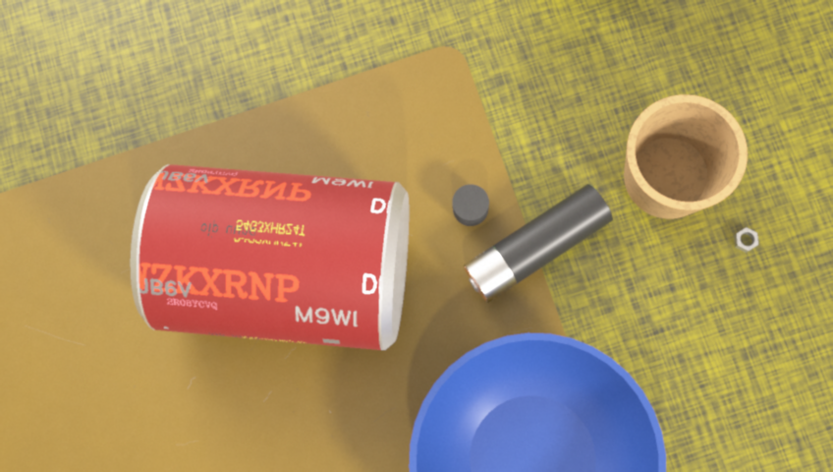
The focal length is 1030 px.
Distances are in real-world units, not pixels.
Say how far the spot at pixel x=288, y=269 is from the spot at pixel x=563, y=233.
13.0 centimeters.
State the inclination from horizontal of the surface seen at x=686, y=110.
83 degrees.
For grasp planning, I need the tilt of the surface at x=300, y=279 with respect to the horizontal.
24 degrees.
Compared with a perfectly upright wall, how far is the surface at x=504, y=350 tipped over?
22 degrees.
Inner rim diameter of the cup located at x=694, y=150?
4.5 centimeters.
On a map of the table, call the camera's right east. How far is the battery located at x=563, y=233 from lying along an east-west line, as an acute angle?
33 degrees.
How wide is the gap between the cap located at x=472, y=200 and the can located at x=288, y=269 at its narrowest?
2.1 centimeters.
